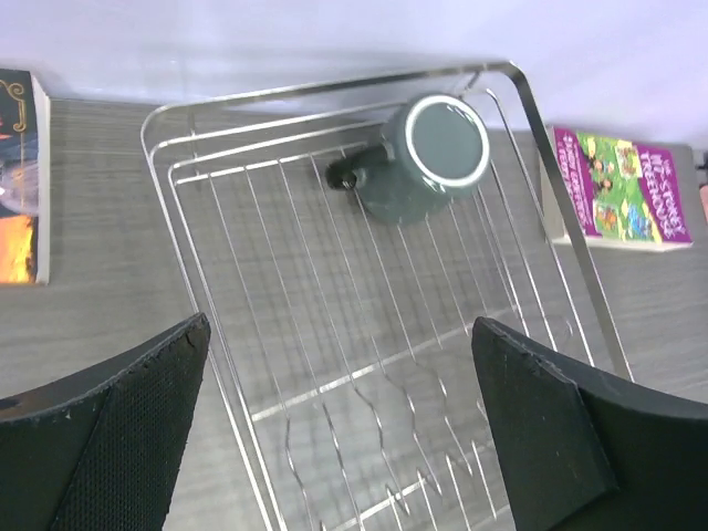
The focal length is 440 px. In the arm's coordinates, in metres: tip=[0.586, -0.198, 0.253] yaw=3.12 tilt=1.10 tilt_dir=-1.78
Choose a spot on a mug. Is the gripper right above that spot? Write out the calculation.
Mug: pixel (428, 159)
Spot straight below the gripper: (250, 338)
Gap right in the image: about 0.105 m
Gap up in the image: about 0.126 m
Image right, in the arm's axes = (cos(yaw), sin(yaw)) = (cos(3.12), sin(3.12)) = (-1.000, 0.022)
Image up, in the arm's axes = (-sin(yaw), cos(yaw)) = (-0.022, -1.000)
Move = gap right * image right + gap up * image up = 0.105 * (-1.000, 0.022) + 0.126 * (-0.022, -1.000) = (-0.108, -0.124) m
Target = tip + move = (0.586, -0.198) + (-0.108, -0.124) = (0.478, -0.322) m
Distance to move = sqrt((-0.108)^2 + (-0.124)^2) = 0.164 m
Lined up (within 0.02 m)? 0.164 >= 0.02, so no
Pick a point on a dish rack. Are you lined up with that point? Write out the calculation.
Dish rack: pixel (343, 312)
Spot straight below the gripper: (250, 338)
Gap right in the image: about 0.081 m
Gap up in the image: about 0.025 m
Image right, in the arm's axes = (cos(yaw), sin(yaw)) = (cos(3.12), sin(3.12)) = (-1.000, 0.022)
Image up, in the arm's axes = (-sin(yaw), cos(yaw)) = (-0.022, -1.000)
Move = gap right * image right + gap up * image up = 0.081 * (-1.000, 0.022) + 0.025 * (-0.022, -1.000) = (-0.082, -0.023) m
Target = tip + move = (0.586, -0.198) + (-0.082, -0.023) = (0.504, -0.221) m
Distance to move = sqrt((-0.082)^2 + (-0.023)^2) = 0.085 m
Lined up (within 0.02 m)? 0.085 >= 0.02, so no
